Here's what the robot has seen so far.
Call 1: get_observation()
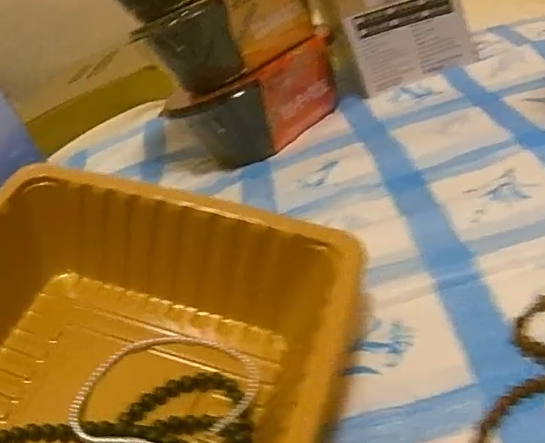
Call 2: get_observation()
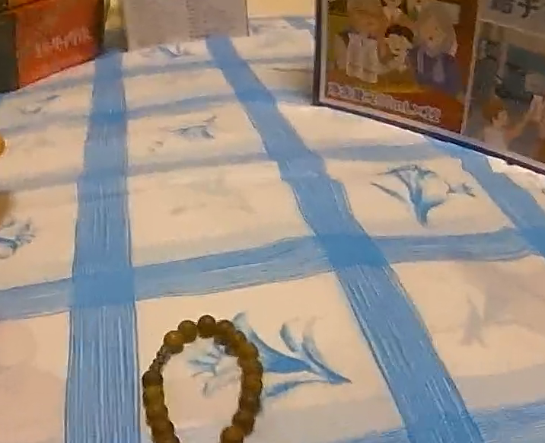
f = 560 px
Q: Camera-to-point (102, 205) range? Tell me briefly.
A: About 308 millimeters.
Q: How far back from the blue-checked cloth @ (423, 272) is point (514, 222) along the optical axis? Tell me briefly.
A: About 44 millimeters.
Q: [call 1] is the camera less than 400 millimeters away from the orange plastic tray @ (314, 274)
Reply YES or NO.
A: YES
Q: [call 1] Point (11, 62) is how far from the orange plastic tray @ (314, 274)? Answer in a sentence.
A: It comes to 1095 millimeters.
